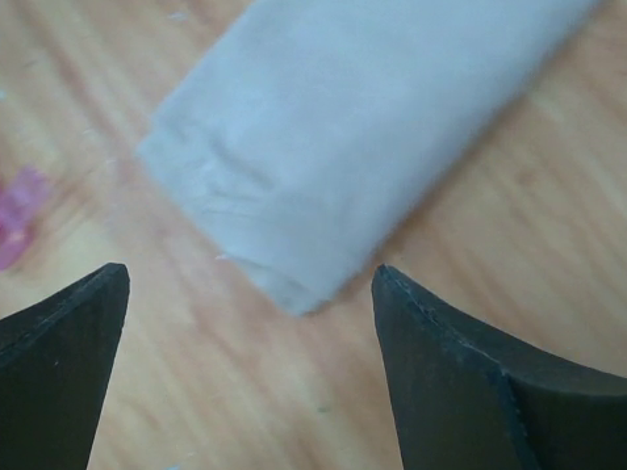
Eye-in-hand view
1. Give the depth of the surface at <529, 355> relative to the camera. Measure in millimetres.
Its depth is about 87 mm.
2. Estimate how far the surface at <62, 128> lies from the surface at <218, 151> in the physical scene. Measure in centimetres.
roughly 13.9 cm
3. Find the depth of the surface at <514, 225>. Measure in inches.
Its depth is about 10.8 in.
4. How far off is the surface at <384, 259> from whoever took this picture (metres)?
I'd say 0.286 m.
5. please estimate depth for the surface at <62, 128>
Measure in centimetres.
Close to 34.0 cm.
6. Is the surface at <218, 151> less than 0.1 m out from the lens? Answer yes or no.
no
